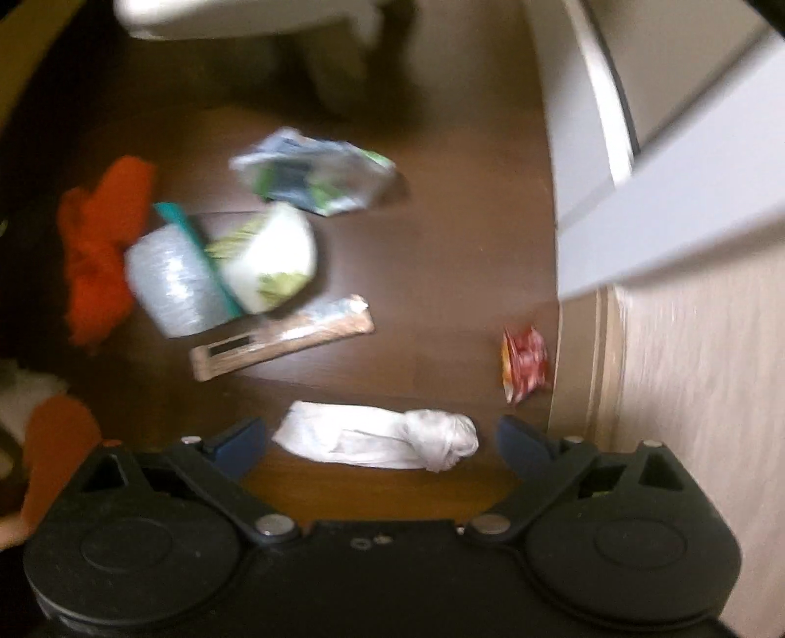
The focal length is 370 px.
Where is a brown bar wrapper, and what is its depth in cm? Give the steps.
Location: (284, 338)
Endpoints: (275, 320), (285, 355)
Apparent size = sqrt((285 - 275)^2 + (355 - 320)^2) = 36 px
Actual size ≈ 2.9 cm
Distance = focal length * actual size / apparent size = 370 * 2.9 / 36 = 29.8 cm
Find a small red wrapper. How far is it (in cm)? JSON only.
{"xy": [522, 363], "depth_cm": 26.8}
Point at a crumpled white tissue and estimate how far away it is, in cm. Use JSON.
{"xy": [383, 436], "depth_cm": 26.0}
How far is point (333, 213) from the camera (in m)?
0.284
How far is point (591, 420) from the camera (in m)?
0.222
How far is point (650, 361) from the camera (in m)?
0.180
